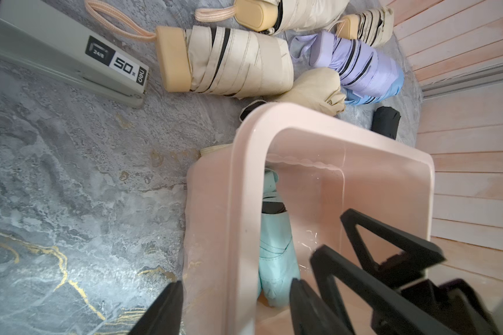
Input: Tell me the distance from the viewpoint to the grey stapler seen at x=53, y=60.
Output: 5.3 in
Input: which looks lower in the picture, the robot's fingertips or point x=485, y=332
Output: point x=485, y=332
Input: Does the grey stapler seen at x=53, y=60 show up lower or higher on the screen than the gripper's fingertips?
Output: higher
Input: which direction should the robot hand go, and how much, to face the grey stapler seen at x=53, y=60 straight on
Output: 5.0 in to the left, 3.8 in up
